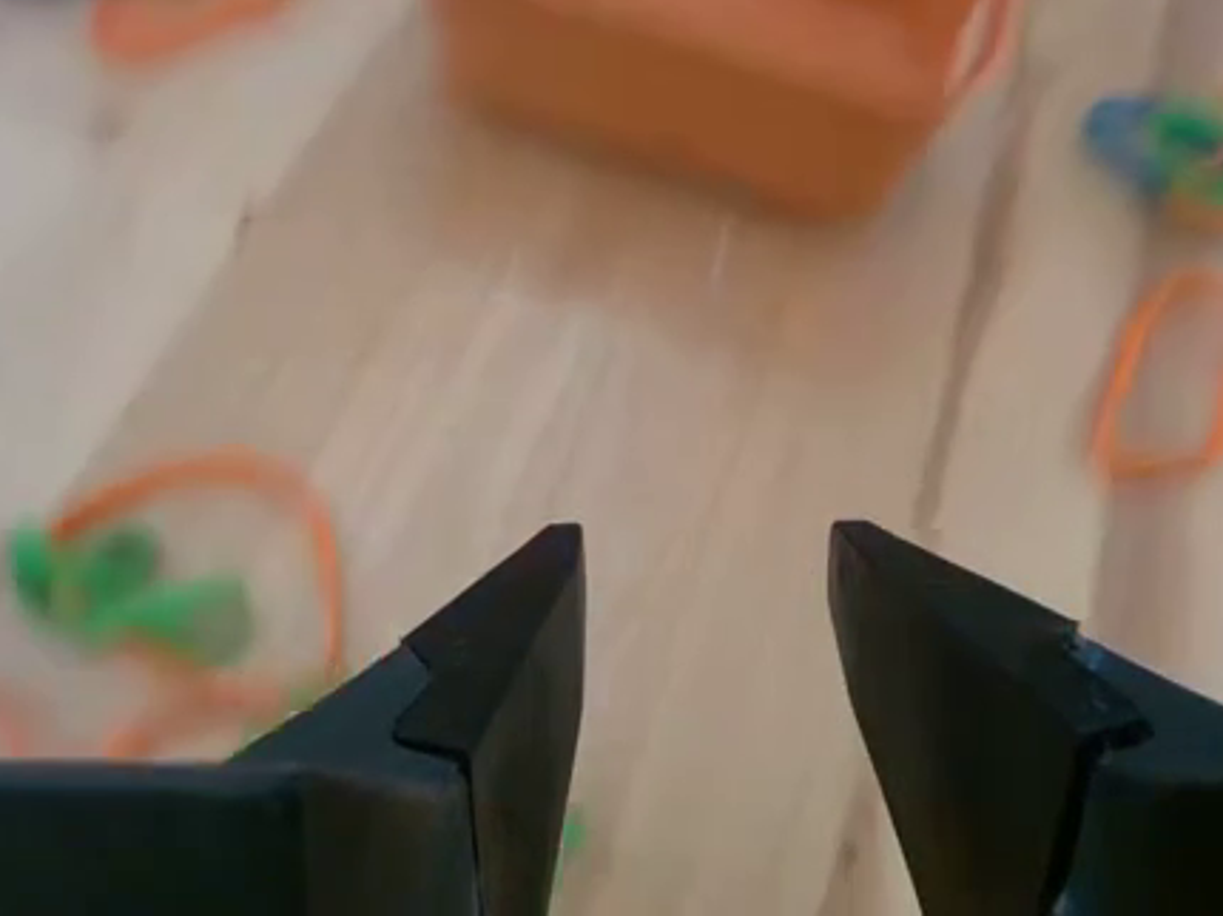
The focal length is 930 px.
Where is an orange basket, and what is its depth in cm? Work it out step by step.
Position in the image: (757, 89)
Edges: (445, 54), (1005, 54)
Size in pixels = 1005 − 445 = 560 px
Actual size ≈ 14.3 cm
Distance = focal length × actual size / size in pixels = 930 × 14.3 / 560 = 23.7 cm
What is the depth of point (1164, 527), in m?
0.238
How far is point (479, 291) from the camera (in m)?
0.240
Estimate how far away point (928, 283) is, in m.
0.261
